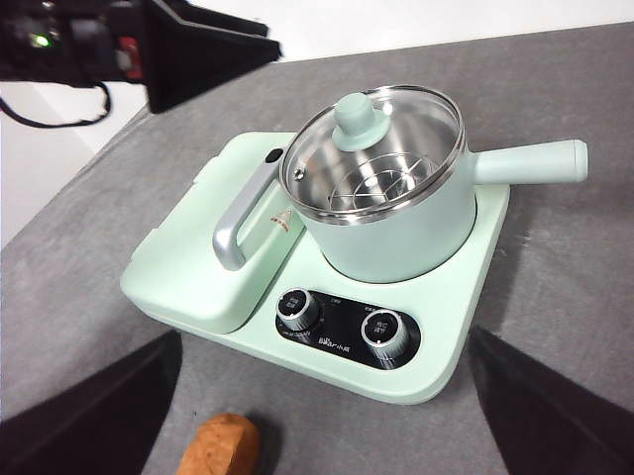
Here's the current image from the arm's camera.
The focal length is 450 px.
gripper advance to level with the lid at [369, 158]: 26.0 centimeters
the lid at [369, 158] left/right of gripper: right
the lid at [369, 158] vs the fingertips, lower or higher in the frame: higher
